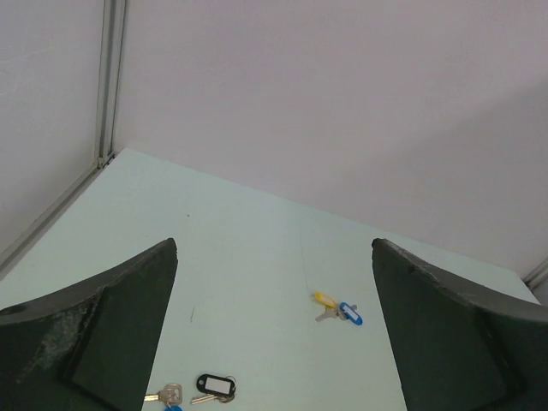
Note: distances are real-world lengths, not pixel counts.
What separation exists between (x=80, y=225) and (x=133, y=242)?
0.280 feet

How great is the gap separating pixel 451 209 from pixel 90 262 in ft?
2.60

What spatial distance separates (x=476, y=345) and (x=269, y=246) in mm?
587

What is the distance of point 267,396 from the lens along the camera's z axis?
423 millimetres

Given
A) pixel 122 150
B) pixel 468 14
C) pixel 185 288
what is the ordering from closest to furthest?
pixel 185 288 < pixel 468 14 < pixel 122 150

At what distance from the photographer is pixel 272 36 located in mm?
614

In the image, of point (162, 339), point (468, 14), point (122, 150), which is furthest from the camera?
point (122, 150)

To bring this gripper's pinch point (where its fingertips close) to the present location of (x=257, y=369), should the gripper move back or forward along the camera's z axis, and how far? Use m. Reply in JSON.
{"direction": "forward", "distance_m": 0.298}

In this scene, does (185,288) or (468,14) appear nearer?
(185,288)

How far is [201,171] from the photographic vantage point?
0.78 m

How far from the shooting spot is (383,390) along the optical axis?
49.0 centimetres

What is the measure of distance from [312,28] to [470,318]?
25.10 inches

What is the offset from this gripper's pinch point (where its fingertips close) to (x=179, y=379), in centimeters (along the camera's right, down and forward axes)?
(-11.6, 18.9, 25.1)

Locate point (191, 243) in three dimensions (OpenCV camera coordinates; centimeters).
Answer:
(-15.0, 6.2, 58.6)

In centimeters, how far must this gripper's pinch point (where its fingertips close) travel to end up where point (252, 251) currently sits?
48.3

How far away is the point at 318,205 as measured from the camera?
82.5 centimetres

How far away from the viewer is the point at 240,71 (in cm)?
65.0

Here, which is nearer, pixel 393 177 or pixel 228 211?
pixel 228 211

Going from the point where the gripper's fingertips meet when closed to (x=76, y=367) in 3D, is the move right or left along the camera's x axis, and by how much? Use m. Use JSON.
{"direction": "left", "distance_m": 0.044}

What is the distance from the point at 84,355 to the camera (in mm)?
79

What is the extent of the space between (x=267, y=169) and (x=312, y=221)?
0.16m

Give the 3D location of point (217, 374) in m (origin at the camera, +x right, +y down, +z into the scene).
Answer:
(-0.076, 0.211, 0.422)

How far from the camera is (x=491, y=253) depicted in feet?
2.99

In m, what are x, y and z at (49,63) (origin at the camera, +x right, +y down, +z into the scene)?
(-0.317, -0.201, 0.460)

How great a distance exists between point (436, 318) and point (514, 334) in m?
0.03

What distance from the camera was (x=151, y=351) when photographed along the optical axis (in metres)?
0.12
